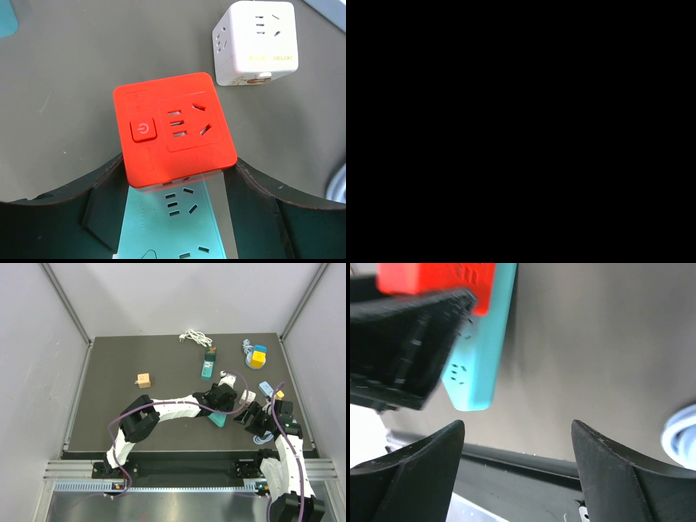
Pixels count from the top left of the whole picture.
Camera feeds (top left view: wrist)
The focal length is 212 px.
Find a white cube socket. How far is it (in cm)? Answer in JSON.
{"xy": [255, 43], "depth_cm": 16.5}
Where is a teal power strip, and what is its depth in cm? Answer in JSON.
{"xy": [173, 226], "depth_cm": 15.7}
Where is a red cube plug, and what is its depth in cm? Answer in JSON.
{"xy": [173, 129], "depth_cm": 11.3}
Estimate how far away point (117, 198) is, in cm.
11.3
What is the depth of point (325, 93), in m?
0.238
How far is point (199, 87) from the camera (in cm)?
12.2
